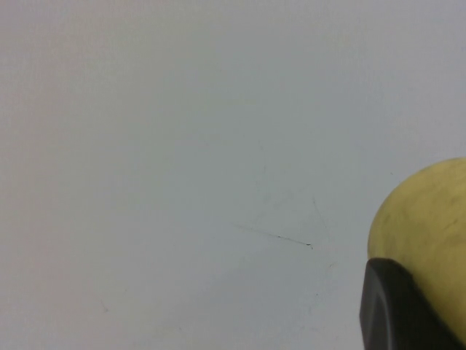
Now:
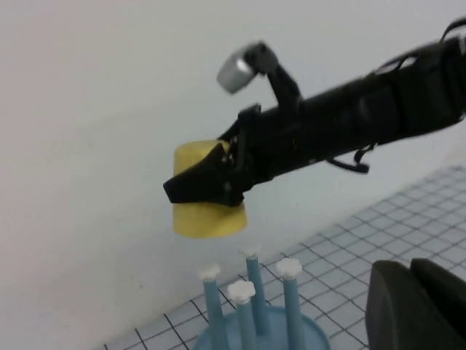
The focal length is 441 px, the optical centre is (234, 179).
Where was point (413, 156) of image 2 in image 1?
out of view
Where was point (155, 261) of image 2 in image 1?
out of view
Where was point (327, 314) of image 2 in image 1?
out of view
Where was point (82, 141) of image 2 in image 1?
[99, 309]
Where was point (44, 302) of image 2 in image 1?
out of view
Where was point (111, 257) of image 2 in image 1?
out of view
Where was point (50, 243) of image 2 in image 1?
out of view
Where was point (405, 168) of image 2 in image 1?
out of view
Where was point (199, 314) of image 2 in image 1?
out of view
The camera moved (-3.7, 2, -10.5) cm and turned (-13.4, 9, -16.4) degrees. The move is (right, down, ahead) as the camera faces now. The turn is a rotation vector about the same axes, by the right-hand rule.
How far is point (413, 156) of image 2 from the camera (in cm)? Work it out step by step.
Match in image 1: out of view, so can't triangulate
Estimated depth ≈ 93.7 cm
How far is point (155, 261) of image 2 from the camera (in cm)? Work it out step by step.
Match in image 1: out of view, so can't triangulate
Estimated depth ≈ 64.6 cm
